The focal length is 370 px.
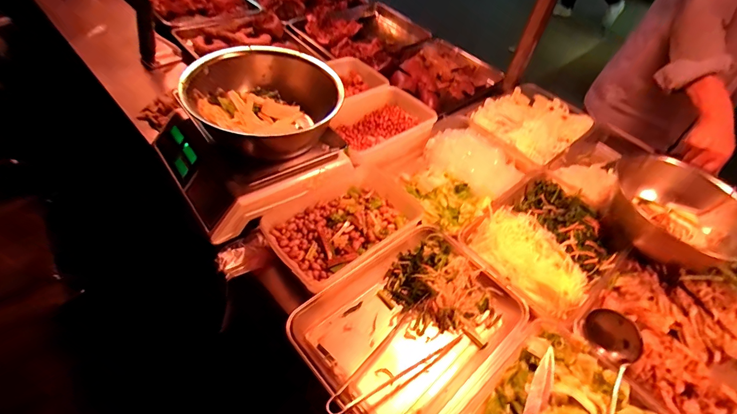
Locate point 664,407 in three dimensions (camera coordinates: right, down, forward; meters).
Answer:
(0.451, 0.306, 0.535)

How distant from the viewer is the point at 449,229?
73.9 centimetres

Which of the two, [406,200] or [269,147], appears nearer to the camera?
[269,147]

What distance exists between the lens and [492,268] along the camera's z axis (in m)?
0.681

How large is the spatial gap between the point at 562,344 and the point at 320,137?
1.890 feet

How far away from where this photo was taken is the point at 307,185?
75.5cm

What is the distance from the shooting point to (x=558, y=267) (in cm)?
69.4

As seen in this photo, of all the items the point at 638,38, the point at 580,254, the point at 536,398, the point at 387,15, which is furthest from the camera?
the point at 387,15

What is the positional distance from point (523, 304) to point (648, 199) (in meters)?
0.428

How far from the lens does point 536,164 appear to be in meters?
0.890

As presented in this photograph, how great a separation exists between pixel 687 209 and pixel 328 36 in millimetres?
1078

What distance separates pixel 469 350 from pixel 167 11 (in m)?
1.322

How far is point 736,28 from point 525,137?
1.839 feet

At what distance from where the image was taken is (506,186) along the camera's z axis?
83.2cm

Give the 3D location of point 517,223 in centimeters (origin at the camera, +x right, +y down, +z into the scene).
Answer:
(31.8, 3.6, 77.1)

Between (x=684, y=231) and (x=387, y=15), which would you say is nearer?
(x=684, y=231)

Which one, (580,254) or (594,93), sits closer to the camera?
(580,254)

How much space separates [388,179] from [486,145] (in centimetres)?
31.8

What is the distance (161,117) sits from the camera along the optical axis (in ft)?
3.029

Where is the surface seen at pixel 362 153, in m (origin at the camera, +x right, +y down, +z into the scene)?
(-0.011, -0.120, 0.834)

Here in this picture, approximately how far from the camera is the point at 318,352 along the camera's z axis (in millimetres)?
596

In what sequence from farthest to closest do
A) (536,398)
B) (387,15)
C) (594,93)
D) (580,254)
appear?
1. (387,15)
2. (594,93)
3. (580,254)
4. (536,398)

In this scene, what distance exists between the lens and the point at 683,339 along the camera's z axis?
0.653m
